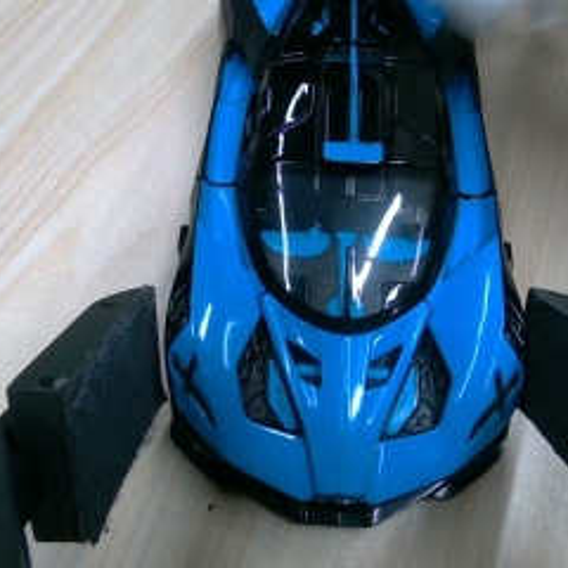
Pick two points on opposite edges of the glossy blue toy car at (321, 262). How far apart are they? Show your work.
Physical size ≈ 5.8 cm
Opposite edges: (181, 262), (507, 262)
Size in the image = 507 - 181 = 326 px
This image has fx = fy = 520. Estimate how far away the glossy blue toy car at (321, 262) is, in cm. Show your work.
Distance = focal length · physical size / size in the image = 520 · 5.8 / 326 = 9.3 cm
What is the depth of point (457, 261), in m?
0.090
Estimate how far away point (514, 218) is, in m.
0.134
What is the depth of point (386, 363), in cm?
8.5
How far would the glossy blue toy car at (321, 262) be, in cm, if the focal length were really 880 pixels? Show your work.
Distance = focal length · physical size / size in the image = 880 · 5.8 / 326 = 15.7 cm
